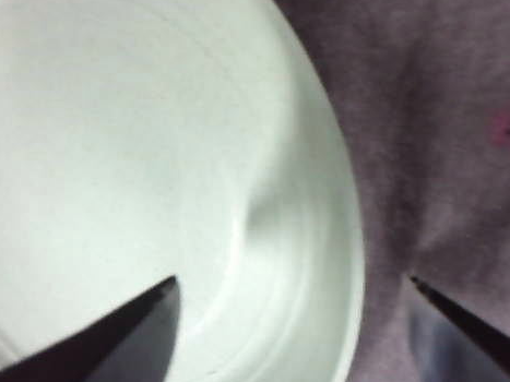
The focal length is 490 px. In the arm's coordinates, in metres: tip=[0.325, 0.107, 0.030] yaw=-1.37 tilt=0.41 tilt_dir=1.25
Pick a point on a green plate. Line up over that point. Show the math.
Green plate: at (107, 152)
Going straight down, the gripper lands at: (317, 272)
Gap right in the picture: about -0.077 m
Gap up in the picture: about 0.032 m
Picture right, in the arm's axes = (cos(yaw), sin(yaw)) = (cos(-1.37), sin(-1.37)) = (0.199, -0.980)
Picture up, in the arm's axes = (-sin(yaw), cos(yaw)) = (0.980, 0.199)
Move = gap right * picture right + gap up * picture up = -0.077 * (0.199, -0.980) + 0.032 * (0.980, 0.199) = (0.016, 0.082) m
New position = tip + move = (0.325, 0.107) + (0.016, 0.082) = (0.341, 0.189) m
Distance to move = sqrt(0.016^2 + 0.082^2) = 0.084 m
Lined up already (within 0.02 m)? 0.084 >= 0.02, so no
